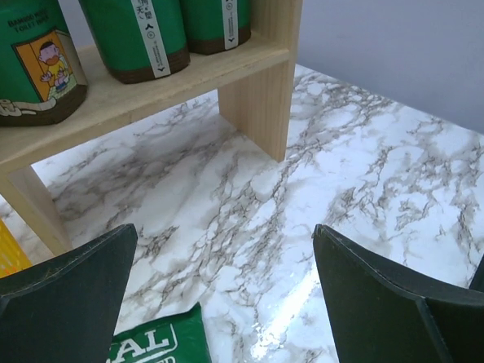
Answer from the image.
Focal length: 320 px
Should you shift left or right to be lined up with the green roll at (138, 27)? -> Left
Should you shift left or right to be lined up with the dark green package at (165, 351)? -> Left
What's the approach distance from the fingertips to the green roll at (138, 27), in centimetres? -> 26.9 cm
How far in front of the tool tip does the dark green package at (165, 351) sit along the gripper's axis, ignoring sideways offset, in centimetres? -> 0.7 cm
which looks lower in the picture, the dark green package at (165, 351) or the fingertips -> The dark green package at (165, 351)
